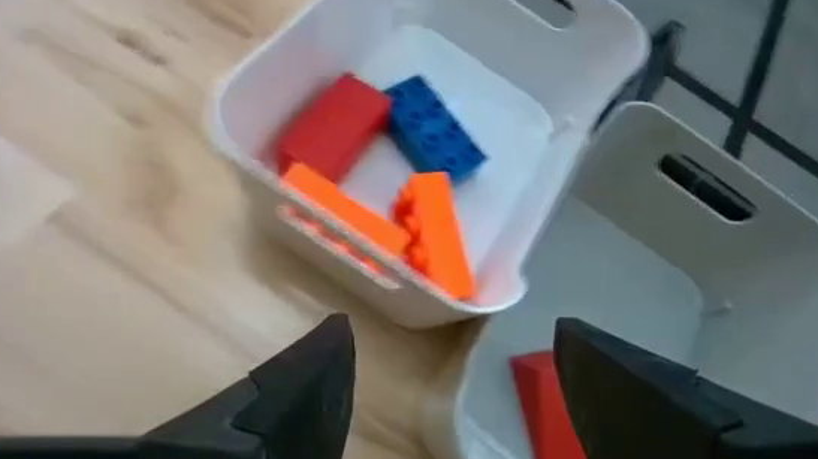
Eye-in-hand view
Is it more than 29 centimeters in a straight line from the gripper's fingertips to the blue brick at <440, 150>? Return a boolean. -> False
Answer with one object name: which is closer to the gripper's fingertips, the red block at <560, 452> or the orange block at <423, 204>? -> The orange block
